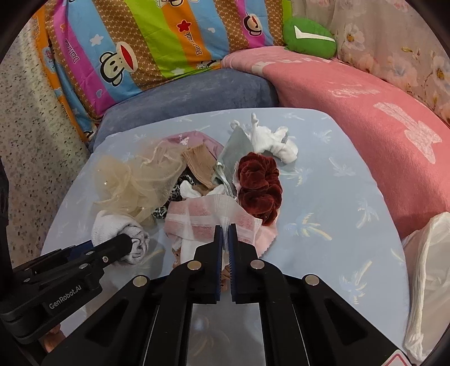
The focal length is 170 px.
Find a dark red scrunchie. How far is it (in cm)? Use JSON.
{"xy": [259, 183], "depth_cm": 16.8}
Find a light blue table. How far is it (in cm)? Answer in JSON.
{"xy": [332, 197], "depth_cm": 20.3}
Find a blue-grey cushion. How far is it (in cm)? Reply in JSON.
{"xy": [183, 96], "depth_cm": 56.2}
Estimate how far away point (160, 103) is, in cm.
53.9
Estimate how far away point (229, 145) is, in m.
0.20
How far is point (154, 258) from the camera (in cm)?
18.7
